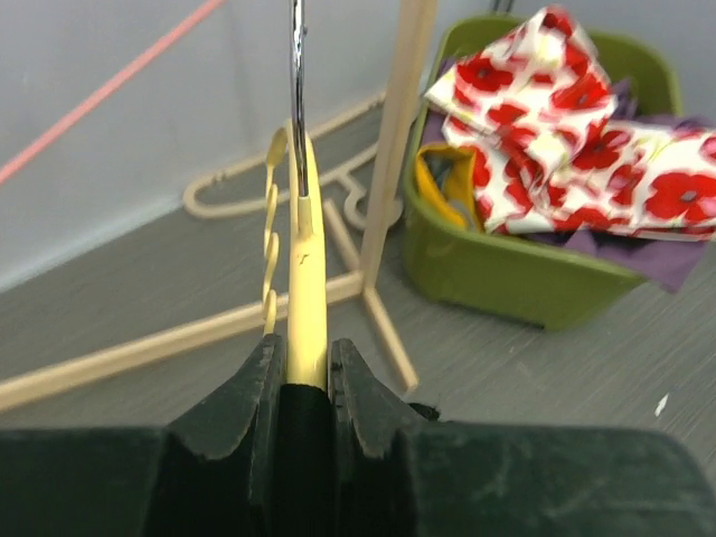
the green bin @ (x=540, y=284) lateral displacement from the gripper axis:
Right: 23.6 centimetres
TCP advance needed to reach the green bin @ (x=540, y=284):
22.3 centimetres
